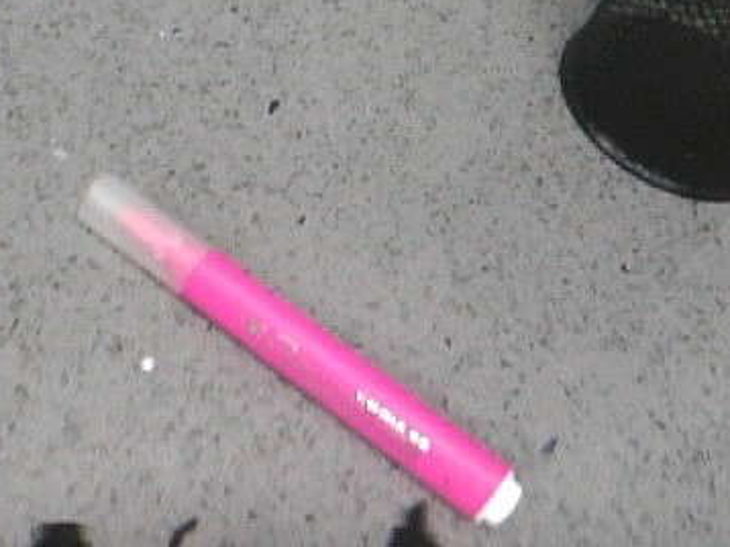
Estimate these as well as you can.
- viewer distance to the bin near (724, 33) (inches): 11
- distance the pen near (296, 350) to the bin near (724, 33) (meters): 0.15
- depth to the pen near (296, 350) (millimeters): 249
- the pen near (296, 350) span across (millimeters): 16
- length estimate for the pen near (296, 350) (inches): 5
